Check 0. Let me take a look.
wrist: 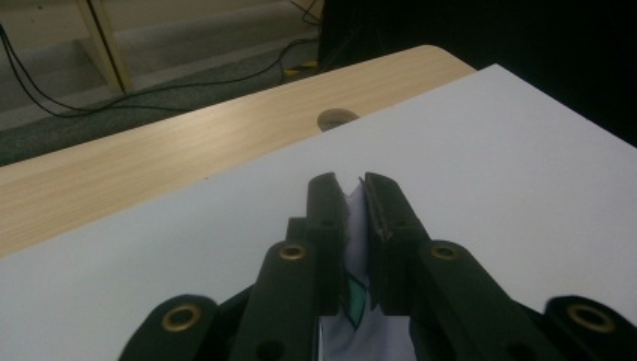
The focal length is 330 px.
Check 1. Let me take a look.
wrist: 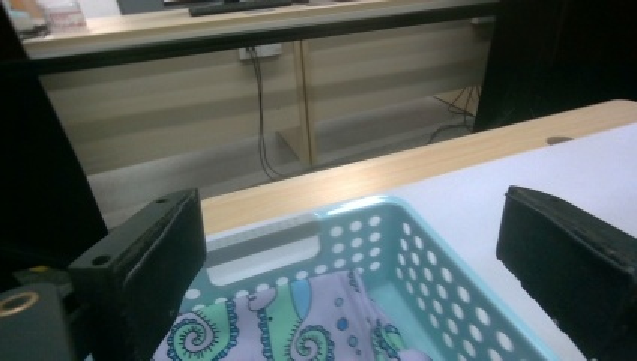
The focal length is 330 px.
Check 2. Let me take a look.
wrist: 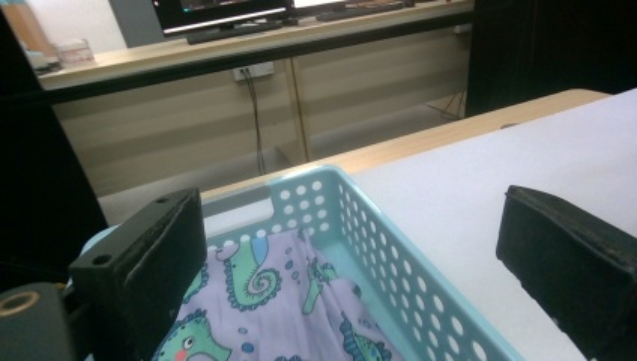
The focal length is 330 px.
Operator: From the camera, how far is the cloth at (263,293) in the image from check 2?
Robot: ~255 mm
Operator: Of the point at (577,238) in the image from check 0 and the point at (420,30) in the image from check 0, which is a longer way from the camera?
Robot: The point at (420,30) in the image from check 0
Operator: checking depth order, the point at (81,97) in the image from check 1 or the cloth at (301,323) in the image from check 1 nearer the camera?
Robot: The cloth at (301,323) in the image from check 1
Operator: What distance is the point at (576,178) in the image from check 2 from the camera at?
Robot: ~375 mm
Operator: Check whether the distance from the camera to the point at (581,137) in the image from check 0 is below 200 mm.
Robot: Nope
